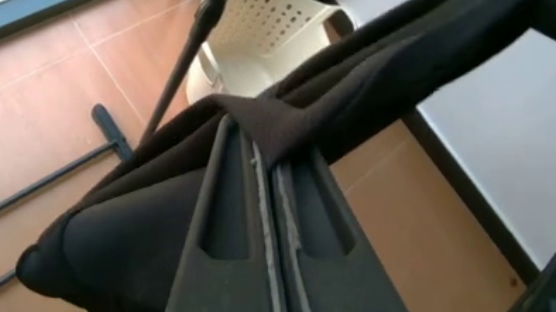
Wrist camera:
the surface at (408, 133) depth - 67.1 inches
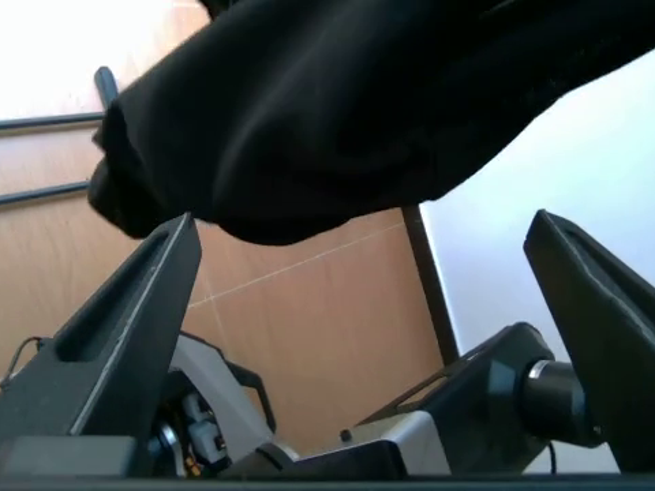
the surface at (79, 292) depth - 41.9 inches
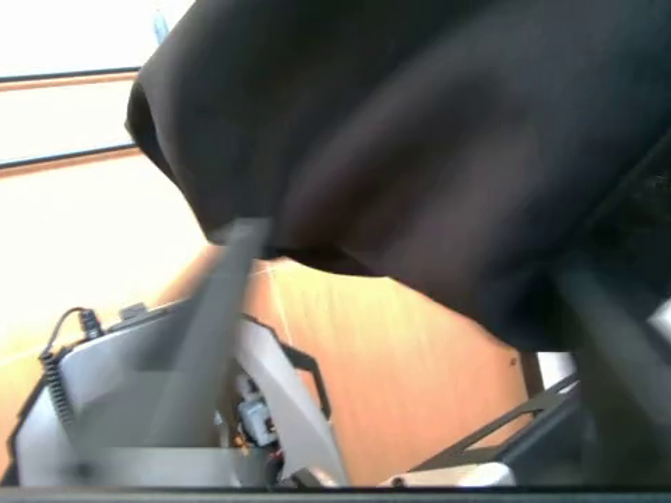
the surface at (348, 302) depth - 51.4 inches
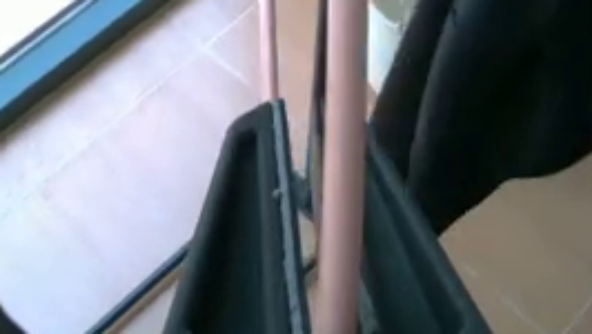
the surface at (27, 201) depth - 49.5 inches
